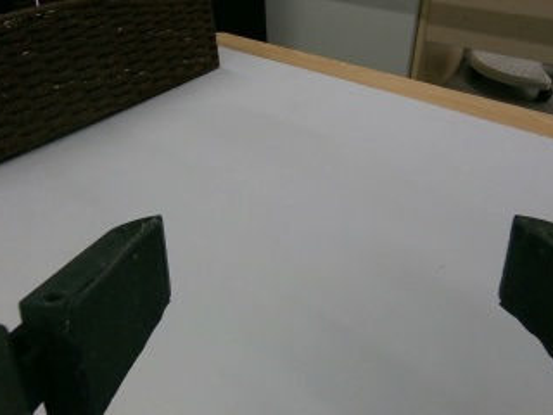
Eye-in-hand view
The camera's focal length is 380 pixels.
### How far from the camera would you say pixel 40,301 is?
2.5 inches

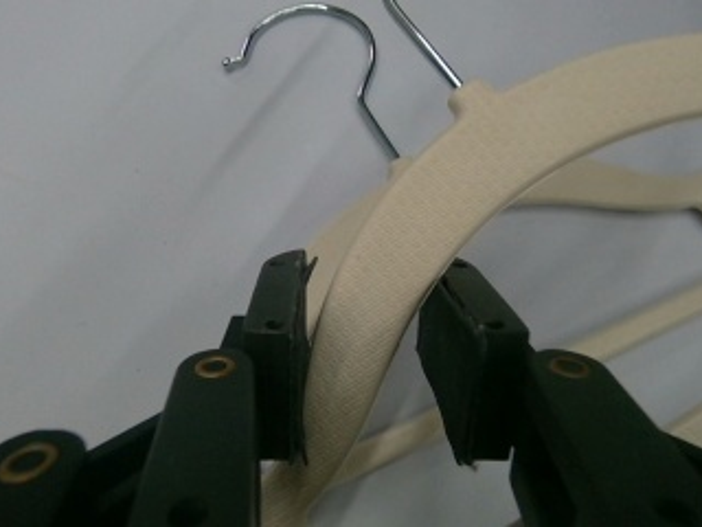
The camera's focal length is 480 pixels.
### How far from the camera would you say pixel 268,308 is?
3.2 inches

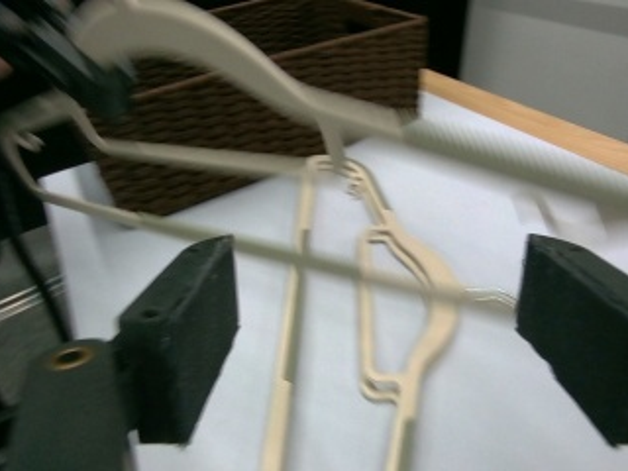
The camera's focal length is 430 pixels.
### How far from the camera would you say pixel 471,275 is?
13.0 inches

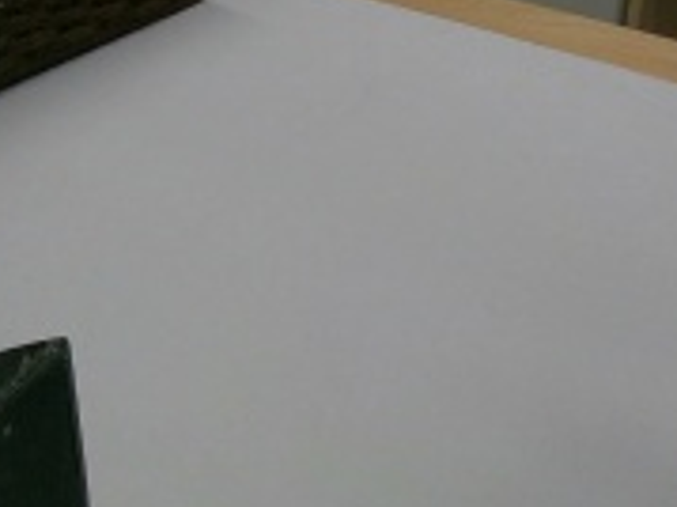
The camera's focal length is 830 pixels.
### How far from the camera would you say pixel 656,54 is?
20.0 inches

